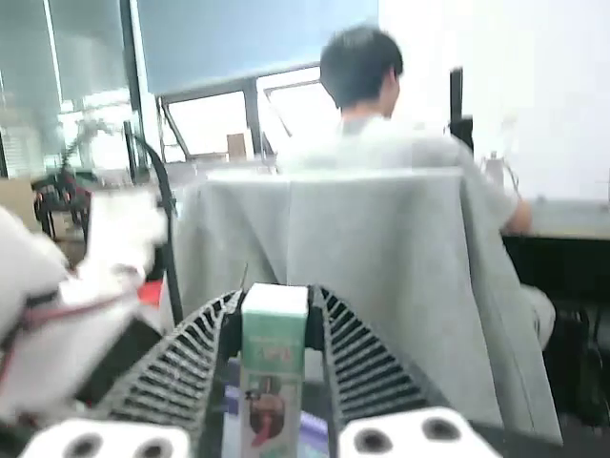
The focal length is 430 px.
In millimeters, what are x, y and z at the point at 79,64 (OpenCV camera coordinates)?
(-1506, -1100, 2981)

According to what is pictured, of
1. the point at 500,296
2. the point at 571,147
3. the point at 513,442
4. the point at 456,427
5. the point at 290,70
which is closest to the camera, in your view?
the point at 456,427

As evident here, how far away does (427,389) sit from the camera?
0.288 feet

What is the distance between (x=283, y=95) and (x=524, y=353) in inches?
78.24

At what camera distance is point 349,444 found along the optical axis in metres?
0.07

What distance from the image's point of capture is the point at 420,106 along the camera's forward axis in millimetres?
2066

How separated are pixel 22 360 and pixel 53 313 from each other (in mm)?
15

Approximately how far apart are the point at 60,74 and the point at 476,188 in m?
3.12

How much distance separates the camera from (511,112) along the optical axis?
1.80m

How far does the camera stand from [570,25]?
5.375 feet

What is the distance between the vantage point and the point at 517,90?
178.0 cm

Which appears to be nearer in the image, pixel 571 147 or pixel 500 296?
pixel 500 296

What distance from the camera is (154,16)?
3.02 m

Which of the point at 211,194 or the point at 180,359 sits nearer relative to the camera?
the point at 180,359

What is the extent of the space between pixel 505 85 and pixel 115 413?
203.7cm

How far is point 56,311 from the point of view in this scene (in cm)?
12.9

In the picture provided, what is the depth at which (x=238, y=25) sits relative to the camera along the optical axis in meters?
2.69

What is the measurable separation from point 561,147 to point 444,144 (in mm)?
1320

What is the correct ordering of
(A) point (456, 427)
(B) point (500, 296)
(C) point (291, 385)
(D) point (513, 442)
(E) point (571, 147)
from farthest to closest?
(E) point (571, 147) > (B) point (500, 296) > (D) point (513, 442) > (C) point (291, 385) > (A) point (456, 427)

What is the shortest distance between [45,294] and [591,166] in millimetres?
1937

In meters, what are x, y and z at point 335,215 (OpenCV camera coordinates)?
(0.054, -0.014, 0.623)

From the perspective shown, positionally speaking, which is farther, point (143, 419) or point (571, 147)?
point (571, 147)

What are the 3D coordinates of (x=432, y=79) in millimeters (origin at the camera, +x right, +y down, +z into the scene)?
(615, -669, 2000)
